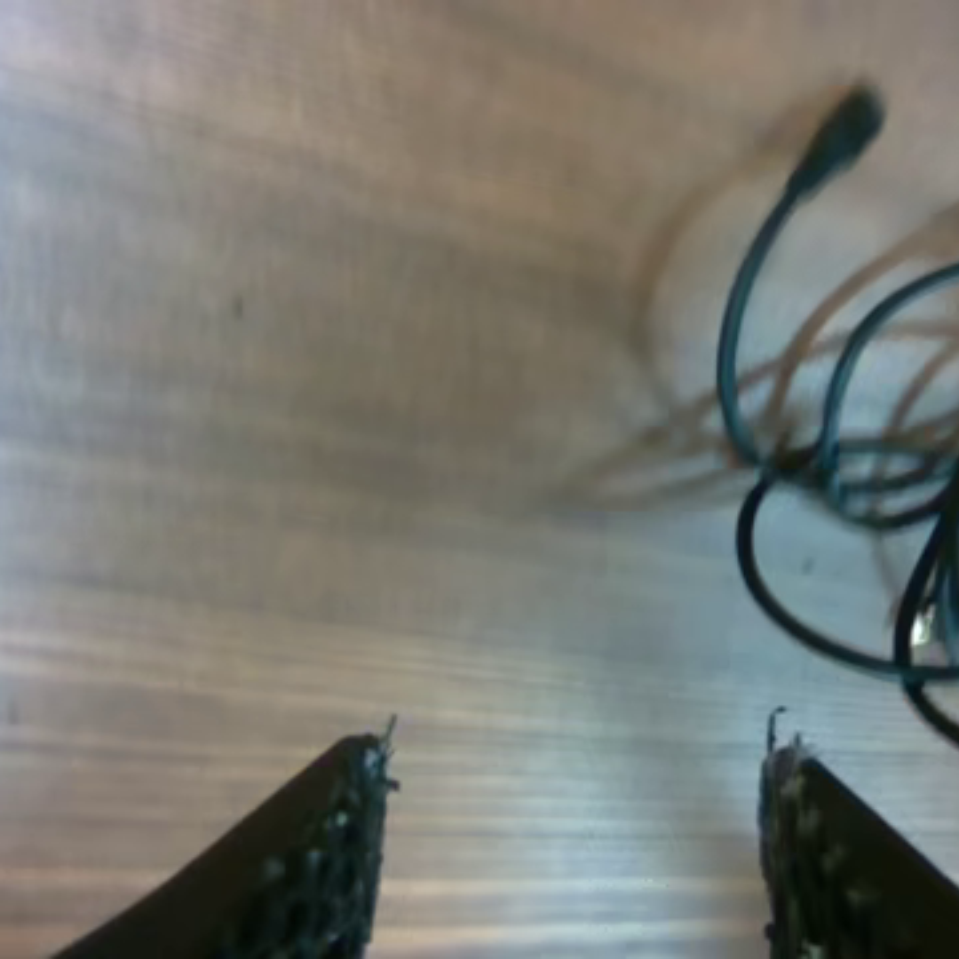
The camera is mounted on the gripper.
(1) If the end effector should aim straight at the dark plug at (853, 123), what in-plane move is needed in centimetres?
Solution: right 8.4 cm and up 5.4 cm
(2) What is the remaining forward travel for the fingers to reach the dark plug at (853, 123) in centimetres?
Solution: 22.2 cm
